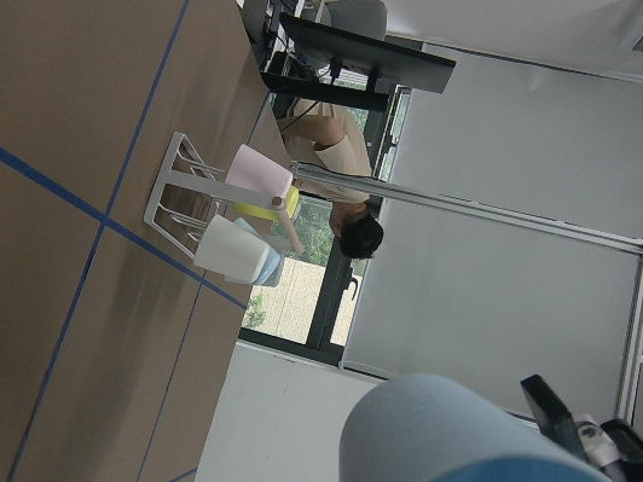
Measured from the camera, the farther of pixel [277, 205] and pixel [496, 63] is pixel [496, 63].
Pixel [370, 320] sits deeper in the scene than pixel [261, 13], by 1.55m.
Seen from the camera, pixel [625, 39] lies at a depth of 2.42m.
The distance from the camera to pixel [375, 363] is 2.59m.
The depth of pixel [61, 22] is 0.49m.
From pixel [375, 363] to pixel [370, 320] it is 0.20m.
